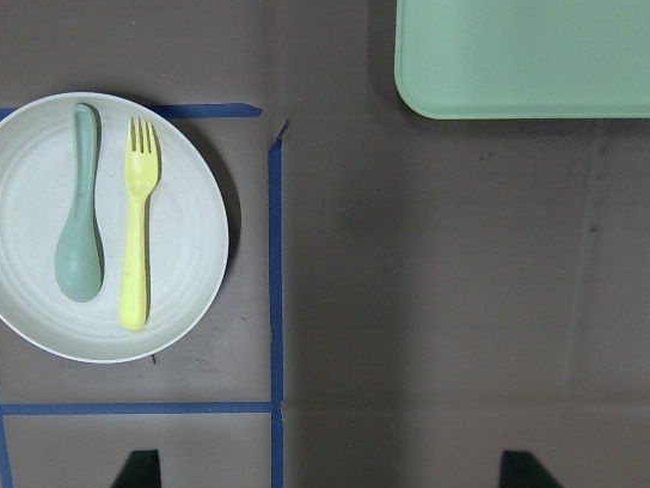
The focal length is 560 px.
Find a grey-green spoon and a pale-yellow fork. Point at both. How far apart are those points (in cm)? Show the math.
Grey-green spoon: at (80, 231), depth ≈ 43.0 cm
Pale-yellow fork: at (135, 237), depth ≈ 43.0 cm
Difference in the image plane ≈ 4.3 cm
Depth difference = 43.0 − 43.0 = 0.0 cm
Straight-line distance = √(difference in the image plane² + depth difference²) = √(4.3² + 0.0²) = 4.3 cm
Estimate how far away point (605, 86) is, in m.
0.408
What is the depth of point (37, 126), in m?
0.408
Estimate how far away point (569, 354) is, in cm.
46.2
